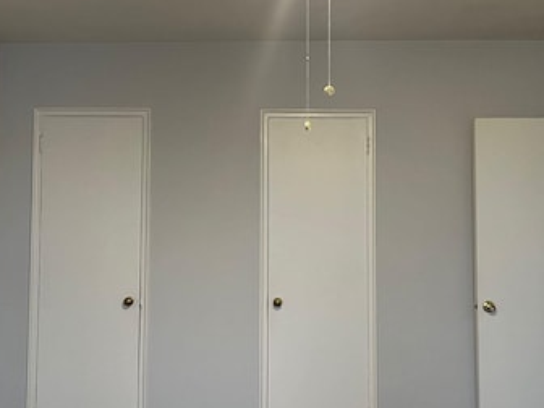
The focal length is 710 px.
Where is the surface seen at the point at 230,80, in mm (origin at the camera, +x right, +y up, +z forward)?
(-243, 735, 4182)

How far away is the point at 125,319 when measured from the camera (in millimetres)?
4148

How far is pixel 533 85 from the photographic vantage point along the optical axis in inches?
162

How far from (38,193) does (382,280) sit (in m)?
2.08

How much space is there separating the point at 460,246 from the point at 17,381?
268 centimetres

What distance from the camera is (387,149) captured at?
4137mm

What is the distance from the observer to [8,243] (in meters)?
4.20

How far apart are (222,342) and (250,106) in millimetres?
1386

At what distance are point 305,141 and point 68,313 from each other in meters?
1.69

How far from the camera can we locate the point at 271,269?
163 inches

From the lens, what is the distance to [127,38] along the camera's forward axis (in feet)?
13.4

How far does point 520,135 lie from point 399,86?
29.5 inches

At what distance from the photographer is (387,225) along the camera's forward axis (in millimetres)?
4125

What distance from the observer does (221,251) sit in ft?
13.6

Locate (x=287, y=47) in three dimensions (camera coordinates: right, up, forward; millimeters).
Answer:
(92, 928, 4171)

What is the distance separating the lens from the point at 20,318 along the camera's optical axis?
13.7 ft

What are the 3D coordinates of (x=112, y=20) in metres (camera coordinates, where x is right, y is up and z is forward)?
(-0.83, 0.96, 3.71)

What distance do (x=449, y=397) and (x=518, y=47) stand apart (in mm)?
2082
